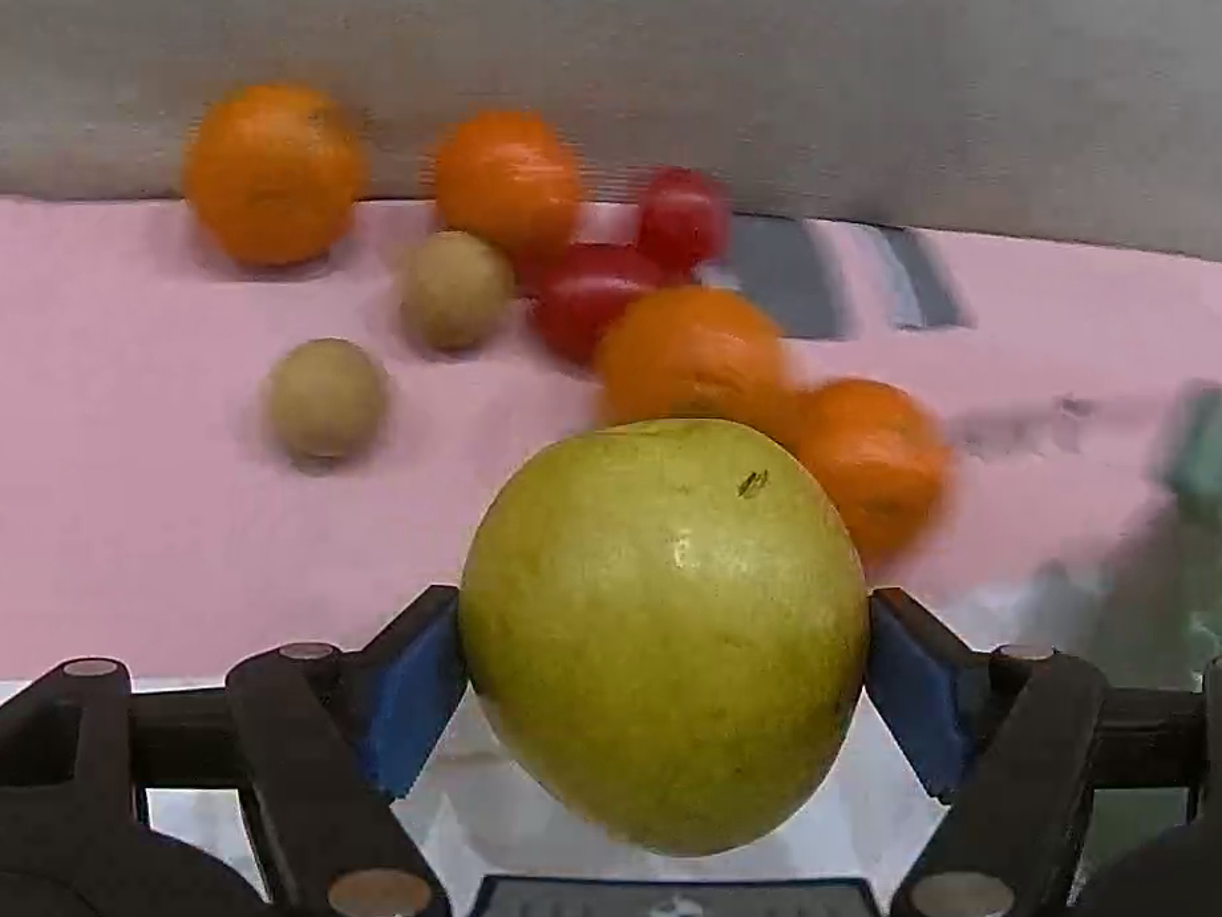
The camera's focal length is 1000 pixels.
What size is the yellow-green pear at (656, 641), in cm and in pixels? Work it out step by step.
Physical span ≈ 5.6 cm
Edges: (492, 724), (853, 543)
Span in the image = √((853 − 492)² + (724 − 543)²) = 404 px
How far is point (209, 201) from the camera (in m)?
0.211
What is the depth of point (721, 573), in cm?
12.0
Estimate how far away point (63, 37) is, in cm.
19.7
